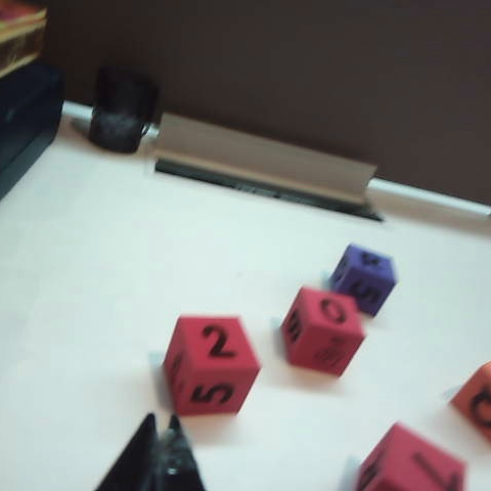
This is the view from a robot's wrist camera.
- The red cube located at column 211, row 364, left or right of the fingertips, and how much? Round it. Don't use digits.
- right by one centimetre
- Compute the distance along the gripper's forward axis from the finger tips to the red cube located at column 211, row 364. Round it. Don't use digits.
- seventeen centimetres
